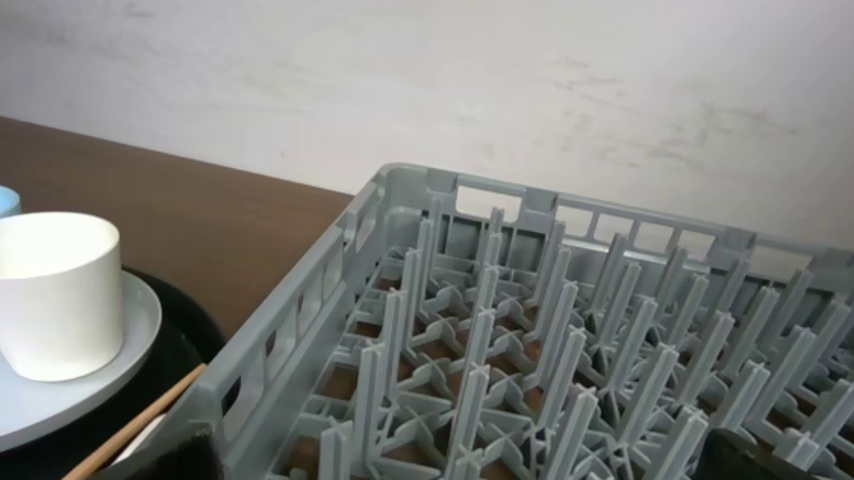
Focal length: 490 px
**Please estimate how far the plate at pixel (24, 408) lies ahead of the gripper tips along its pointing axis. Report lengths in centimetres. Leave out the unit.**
14.8

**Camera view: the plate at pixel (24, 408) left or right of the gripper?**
left

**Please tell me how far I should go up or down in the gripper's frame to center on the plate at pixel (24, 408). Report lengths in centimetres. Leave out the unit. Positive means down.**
11.6

